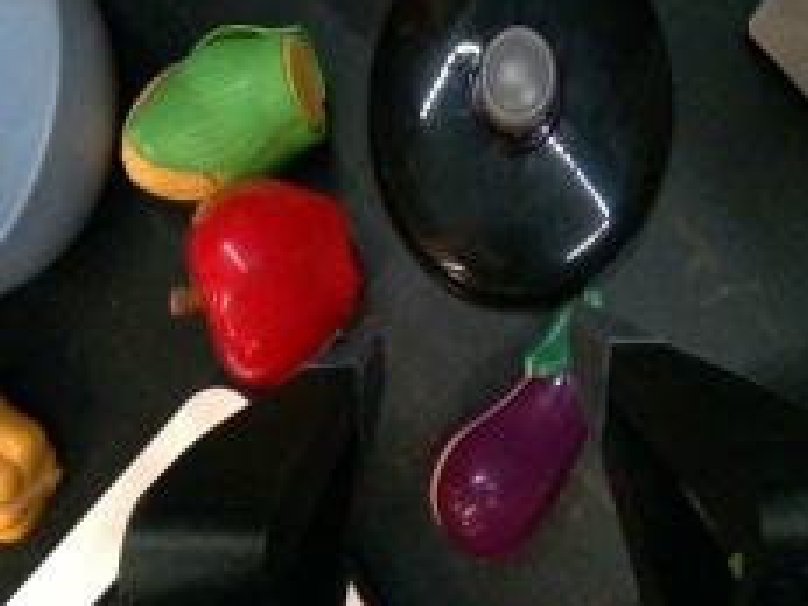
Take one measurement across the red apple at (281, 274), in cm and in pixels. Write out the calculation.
True size: about 5.2 cm
Opposite edges: (200, 303), (352, 250)
Apparent size = sqrt((352 - 200)^2 + (303 - 250)^2) = 161 px
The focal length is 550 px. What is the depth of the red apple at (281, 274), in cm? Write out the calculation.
Distance from the camera = focal length * true size / apparent size = 550 * 5.2 / 161 = 17.8 cm
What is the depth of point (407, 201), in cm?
21.1
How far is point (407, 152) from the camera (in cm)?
21.0
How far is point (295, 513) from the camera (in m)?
0.081
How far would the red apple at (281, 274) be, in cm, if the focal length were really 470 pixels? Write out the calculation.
Distance from the camera = focal length * true size / apparent size = 470 * 5.2 / 161 = 15.2 cm
